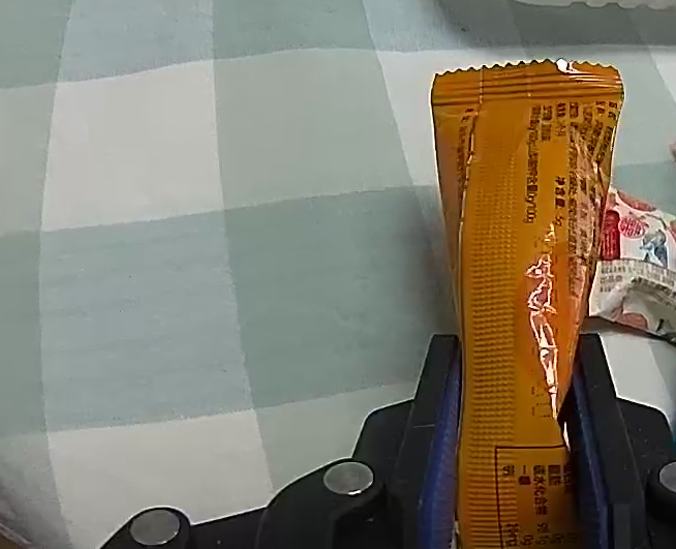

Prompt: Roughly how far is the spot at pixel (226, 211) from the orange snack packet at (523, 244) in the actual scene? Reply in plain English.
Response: About 9.4 cm, straight-line.

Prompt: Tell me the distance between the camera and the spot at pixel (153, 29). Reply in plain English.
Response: I'd estimate 20.8 cm.

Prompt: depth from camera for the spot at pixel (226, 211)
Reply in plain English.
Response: 18.1 cm or so.

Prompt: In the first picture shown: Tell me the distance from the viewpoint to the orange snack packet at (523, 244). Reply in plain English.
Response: 11.4 cm, roughly.

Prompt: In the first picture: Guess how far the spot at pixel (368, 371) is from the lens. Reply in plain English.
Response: Around 16.3 cm.

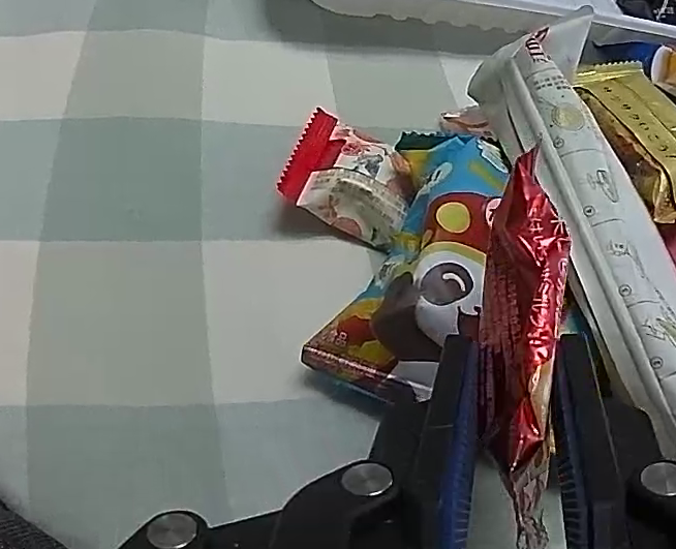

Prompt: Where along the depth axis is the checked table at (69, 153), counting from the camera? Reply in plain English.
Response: That's 21.9 cm.

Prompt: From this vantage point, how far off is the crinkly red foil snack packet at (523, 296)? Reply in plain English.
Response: Close to 10.8 cm.

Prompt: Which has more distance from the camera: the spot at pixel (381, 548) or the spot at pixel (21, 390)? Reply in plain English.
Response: It's the spot at pixel (21, 390).

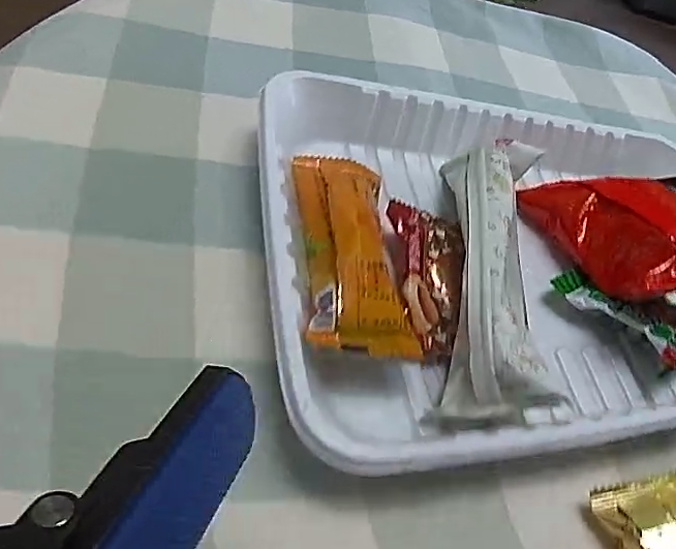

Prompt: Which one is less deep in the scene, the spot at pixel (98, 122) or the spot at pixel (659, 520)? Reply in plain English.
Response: the spot at pixel (659, 520)

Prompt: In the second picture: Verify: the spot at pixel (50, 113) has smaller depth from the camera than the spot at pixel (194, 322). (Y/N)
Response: N

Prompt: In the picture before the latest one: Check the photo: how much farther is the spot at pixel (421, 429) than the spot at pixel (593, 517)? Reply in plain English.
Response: Around 2.0 cm deeper.

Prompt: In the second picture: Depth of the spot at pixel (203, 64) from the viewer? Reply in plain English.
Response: It's roughly 25.7 cm from the lens.

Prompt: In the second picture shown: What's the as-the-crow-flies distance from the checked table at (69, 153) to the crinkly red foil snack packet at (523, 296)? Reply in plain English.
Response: I'd say 17.8 cm.

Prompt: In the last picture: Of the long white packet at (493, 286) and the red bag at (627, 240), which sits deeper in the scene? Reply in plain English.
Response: The red bag lies farther out.

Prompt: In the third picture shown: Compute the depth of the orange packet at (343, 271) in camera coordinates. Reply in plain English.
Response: 24.2 cm, roughly.

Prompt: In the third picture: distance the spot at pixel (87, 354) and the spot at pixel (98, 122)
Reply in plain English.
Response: 13.0 cm

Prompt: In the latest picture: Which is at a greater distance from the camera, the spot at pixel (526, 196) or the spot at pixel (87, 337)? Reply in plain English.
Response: That's the spot at pixel (526, 196).

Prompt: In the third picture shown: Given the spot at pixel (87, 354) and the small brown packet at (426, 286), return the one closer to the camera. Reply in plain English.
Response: The spot at pixel (87, 354) is in front.

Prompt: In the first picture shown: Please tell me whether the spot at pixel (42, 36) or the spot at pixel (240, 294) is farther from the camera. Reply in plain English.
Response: That would be the spot at pixel (42, 36).

